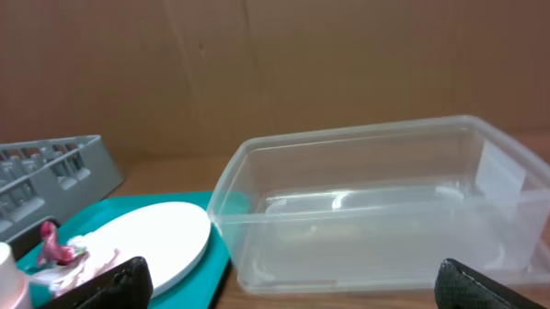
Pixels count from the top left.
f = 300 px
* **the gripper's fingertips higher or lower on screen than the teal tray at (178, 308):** higher
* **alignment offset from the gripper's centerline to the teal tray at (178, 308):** 119 millimetres left and 195 millimetres down
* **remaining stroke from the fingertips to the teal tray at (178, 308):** 147 millimetres
